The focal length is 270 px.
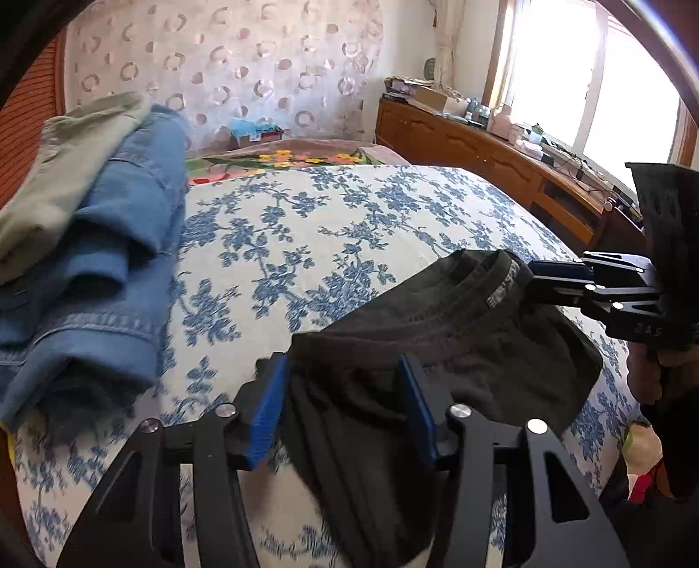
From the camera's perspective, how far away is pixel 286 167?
1.008 m

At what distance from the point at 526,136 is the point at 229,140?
198.4 cm

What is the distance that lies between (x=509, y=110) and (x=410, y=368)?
6.169 ft

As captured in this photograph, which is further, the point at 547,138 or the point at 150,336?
the point at 547,138

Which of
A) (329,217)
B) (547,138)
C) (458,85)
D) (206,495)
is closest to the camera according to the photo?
(206,495)

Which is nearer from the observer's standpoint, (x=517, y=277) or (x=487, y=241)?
(x=517, y=277)

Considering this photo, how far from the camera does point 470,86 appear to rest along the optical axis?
4.606 feet

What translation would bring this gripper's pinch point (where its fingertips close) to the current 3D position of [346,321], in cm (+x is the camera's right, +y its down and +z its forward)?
(0.2, -1.7, 3.9)

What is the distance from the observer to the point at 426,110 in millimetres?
1476

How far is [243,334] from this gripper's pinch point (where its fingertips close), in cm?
6.8

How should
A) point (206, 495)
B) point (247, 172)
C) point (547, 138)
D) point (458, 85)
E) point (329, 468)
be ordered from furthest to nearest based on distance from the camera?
point (458, 85) > point (547, 138) > point (247, 172) > point (329, 468) > point (206, 495)

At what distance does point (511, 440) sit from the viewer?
0.061 m

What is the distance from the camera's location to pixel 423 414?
7.4cm

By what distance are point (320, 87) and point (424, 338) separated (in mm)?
2095

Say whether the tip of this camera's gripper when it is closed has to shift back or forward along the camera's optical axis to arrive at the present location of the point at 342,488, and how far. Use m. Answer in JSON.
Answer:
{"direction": "back", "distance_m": 0.031}

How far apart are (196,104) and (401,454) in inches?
81.16

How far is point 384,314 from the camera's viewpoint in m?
0.172

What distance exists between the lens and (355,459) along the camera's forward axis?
0.109 metres

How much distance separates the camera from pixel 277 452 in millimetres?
114

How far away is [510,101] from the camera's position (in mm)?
1310

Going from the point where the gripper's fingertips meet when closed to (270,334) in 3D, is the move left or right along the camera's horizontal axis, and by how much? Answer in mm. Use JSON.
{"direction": "left", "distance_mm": 44}

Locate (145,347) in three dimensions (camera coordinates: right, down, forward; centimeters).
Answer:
(-10.1, 2.7, 10.9)

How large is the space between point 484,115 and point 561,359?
1.926 m

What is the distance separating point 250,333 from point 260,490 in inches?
3.68

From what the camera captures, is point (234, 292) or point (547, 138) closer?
point (234, 292)

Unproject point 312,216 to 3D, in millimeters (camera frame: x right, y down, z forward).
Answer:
(-30, -76, 258)

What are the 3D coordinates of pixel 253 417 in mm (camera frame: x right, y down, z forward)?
(-26, 37, 71)
